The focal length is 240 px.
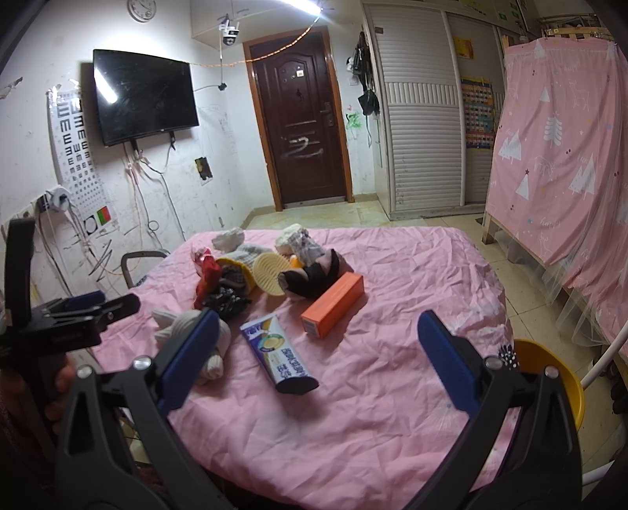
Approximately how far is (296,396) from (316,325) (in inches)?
2.81

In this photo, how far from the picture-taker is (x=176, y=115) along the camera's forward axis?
1.223 metres

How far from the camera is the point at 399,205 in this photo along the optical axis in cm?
206.2

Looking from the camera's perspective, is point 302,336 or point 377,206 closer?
point 302,336

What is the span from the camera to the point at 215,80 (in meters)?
1.819

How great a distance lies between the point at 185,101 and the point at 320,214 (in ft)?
5.534

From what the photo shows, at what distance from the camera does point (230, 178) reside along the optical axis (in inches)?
88.52

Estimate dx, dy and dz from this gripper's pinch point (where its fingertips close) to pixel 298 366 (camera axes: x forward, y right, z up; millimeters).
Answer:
(45, -17, -58)

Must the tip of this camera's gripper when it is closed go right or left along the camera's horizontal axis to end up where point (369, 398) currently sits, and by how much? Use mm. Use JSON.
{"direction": "right", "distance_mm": 41}

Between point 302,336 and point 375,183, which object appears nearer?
point 302,336

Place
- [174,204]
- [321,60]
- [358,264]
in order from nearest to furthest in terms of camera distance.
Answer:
[358,264]
[174,204]
[321,60]

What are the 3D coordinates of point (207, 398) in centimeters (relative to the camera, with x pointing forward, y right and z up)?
(17.0, -10.0, -13.7)

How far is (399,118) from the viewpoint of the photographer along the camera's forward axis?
1671 millimetres

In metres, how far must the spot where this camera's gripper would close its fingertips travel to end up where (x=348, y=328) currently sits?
0.121

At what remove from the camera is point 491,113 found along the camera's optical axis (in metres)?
1.556

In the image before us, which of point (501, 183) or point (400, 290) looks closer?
point (400, 290)

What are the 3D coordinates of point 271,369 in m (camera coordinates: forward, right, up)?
(0.177, -0.038, -0.100)

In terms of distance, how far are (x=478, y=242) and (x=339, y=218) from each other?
132.1cm

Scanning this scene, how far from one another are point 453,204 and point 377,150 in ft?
2.887

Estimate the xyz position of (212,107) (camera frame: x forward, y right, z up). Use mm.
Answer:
(1833, -985, 1310)

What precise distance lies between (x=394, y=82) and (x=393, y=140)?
501 mm

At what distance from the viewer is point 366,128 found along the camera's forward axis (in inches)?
89.19

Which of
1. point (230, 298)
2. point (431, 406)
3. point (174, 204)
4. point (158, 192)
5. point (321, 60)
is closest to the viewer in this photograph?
point (431, 406)

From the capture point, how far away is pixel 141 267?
39.33 inches

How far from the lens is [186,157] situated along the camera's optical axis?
1.482 meters

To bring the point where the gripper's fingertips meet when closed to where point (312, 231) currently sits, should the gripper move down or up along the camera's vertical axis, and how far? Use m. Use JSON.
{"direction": "up", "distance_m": 0.065}

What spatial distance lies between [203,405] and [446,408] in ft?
0.669
